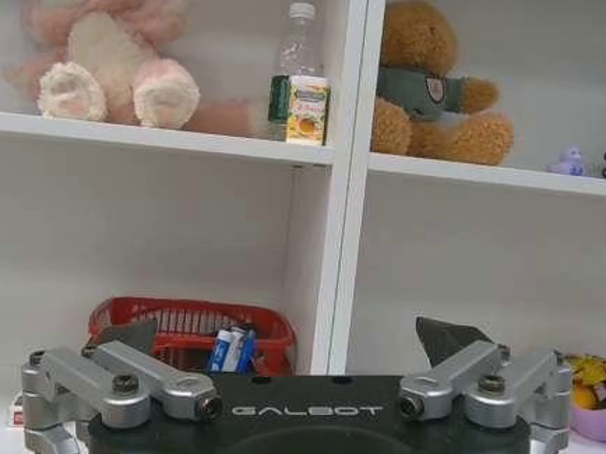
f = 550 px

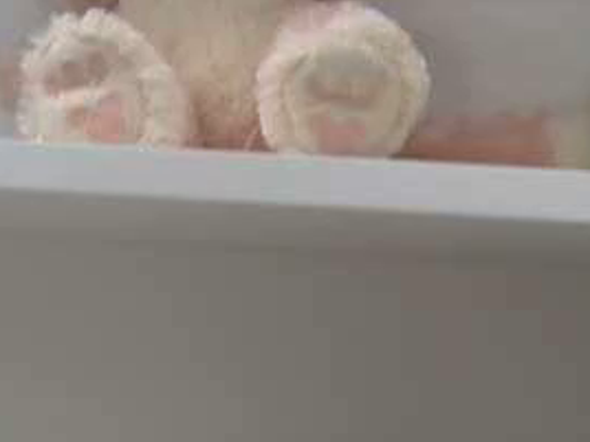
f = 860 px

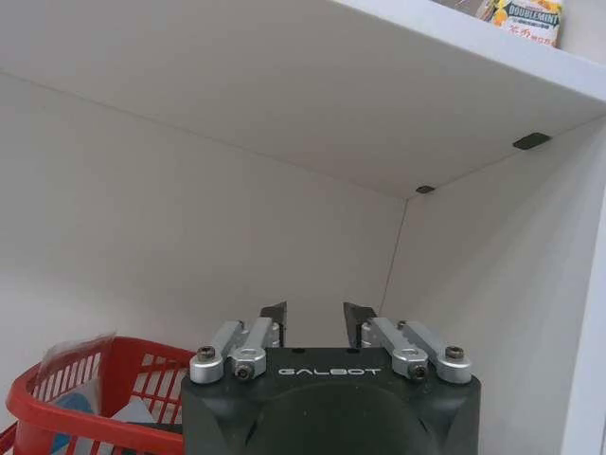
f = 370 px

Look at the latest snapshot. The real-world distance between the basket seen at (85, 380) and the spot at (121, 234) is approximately 139 millimetres.
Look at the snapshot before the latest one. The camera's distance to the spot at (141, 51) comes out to 382 millimetres.
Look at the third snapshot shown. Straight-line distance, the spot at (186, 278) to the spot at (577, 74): 336 millimetres.
